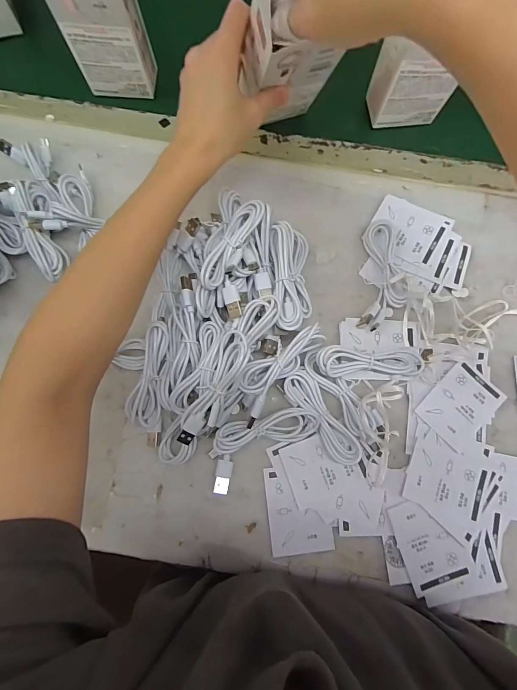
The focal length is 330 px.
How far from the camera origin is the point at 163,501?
0.287 metres

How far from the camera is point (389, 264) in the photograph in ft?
1.030

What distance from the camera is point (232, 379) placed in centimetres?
27.5

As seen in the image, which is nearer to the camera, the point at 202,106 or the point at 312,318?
the point at 202,106

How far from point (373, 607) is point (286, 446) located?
12.5cm

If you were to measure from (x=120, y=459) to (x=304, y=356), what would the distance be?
0.189 m

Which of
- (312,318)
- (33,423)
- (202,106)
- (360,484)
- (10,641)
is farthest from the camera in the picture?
(312,318)

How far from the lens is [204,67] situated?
24.9cm

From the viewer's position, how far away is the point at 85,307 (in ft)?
0.690

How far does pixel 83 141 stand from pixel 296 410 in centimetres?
35.8

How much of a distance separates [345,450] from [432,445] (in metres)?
0.079

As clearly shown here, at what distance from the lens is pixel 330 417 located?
0.963 ft

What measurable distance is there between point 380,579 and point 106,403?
282mm

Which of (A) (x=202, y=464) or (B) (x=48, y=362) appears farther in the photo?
(A) (x=202, y=464)

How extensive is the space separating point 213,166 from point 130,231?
0.091 metres

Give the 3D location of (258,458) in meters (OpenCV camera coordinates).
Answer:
(0.000, 0.101, 0.294)

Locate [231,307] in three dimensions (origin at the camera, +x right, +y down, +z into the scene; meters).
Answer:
(-0.023, -0.031, 0.281)

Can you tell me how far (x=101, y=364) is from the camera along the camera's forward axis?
232mm

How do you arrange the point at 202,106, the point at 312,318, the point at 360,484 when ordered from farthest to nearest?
the point at 312,318 → the point at 360,484 → the point at 202,106

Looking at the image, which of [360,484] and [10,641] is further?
[360,484]

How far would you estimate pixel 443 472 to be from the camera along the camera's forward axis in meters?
0.290

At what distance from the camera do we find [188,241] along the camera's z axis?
0.953 ft

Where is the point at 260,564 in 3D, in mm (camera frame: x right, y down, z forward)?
(2, 184, 277)
